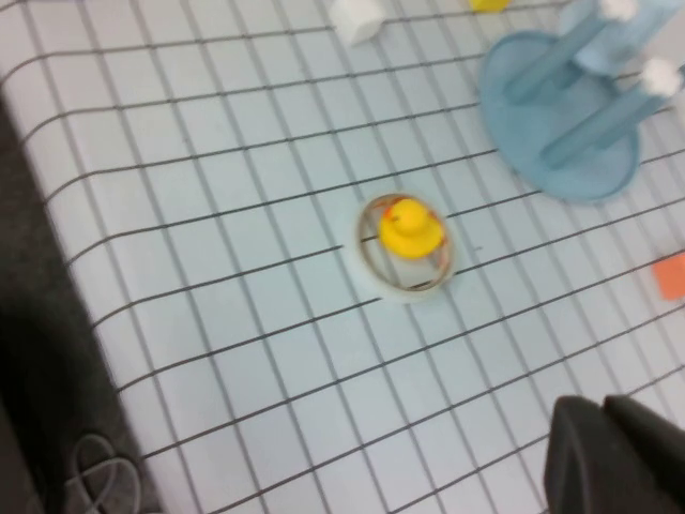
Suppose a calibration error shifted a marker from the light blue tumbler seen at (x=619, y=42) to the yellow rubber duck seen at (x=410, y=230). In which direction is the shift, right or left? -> Left
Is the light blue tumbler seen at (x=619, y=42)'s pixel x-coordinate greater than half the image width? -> Yes
